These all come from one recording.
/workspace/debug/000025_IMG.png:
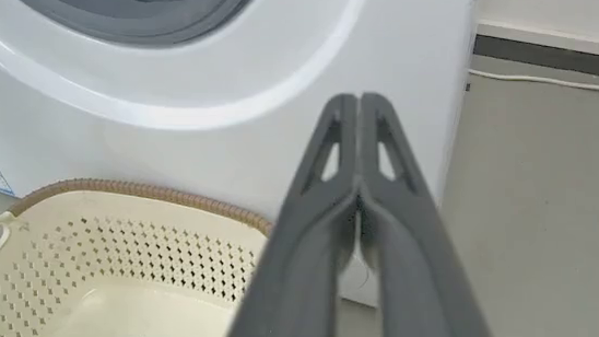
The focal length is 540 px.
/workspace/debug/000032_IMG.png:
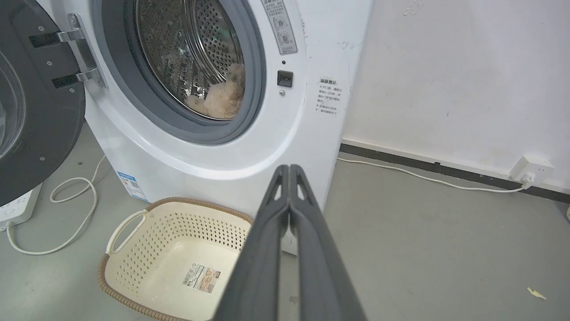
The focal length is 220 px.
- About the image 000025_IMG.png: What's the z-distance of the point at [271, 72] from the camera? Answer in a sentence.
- Seen from the camera, the point at [271, 72] lies at a depth of 431 millimeters.
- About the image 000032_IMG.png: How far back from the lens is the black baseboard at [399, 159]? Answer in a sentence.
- The range from the camera to the black baseboard at [399, 159] is 884 millimeters.
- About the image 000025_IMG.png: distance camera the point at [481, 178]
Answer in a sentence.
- Measured from the camera, the point at [481, 178] is 753 millimeters away.
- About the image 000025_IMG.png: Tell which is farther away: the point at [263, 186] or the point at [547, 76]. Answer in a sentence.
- As for the point at [263, 186] and the point at [547, 76], the farther away is the point at [547, 76].
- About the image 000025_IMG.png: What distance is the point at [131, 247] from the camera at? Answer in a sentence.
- The distance between the lens and the point at [131, 247] is 635 millimeters.
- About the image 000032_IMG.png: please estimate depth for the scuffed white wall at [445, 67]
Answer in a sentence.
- The camera sees the scuffed white wall at [445, 67] at a depth of 658 millimeters.
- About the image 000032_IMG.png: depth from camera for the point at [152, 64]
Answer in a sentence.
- Looking through the camera, the point at [152, 64] is about 490 millimeters away.
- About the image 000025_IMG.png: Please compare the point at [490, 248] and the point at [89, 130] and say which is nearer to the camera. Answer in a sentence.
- Comparing the point at [490, 248] and the point at [89, 130], the smaller distance from the camera belongs to the point at [89, 130].
